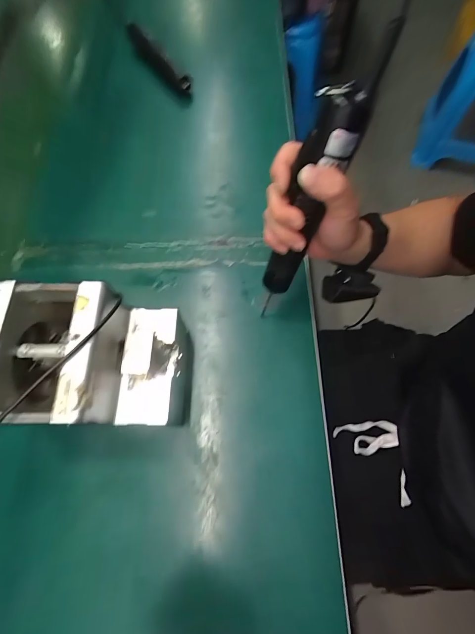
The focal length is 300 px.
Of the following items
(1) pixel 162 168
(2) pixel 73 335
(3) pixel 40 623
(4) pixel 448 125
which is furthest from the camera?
(4) pixel 448 125

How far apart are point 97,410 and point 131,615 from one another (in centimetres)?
25.2

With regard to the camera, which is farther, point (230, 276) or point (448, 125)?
point (448, 125)

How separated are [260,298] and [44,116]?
64.5cm

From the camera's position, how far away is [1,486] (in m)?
0.374

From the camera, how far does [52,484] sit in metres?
0.396

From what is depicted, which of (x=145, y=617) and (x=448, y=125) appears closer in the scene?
(x=145, y=617)

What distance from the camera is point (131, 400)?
0.305 meters

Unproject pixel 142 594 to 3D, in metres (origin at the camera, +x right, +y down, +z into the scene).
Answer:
(-0.112, 0.325, 0.354)

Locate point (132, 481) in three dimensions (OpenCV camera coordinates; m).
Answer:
(-0.149, 0.234, 0.428)

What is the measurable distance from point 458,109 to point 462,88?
6.9cm

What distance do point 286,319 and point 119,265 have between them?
0.853 ft

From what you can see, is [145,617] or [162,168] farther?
[162,168]

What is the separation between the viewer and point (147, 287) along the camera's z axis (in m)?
0.441

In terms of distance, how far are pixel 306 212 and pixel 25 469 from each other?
463mm

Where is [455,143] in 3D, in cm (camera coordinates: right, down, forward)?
(85.1, -67.4, 117.5)

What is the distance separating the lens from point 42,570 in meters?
0.340

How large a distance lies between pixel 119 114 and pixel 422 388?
74.8cm

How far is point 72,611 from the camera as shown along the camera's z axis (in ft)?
1.071

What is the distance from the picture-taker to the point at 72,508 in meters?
0.388

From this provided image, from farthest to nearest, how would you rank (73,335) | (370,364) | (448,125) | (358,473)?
(448,125)
(370,364)
(358,473)
(73,335)

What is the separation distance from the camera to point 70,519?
380mm

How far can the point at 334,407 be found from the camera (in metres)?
0.470
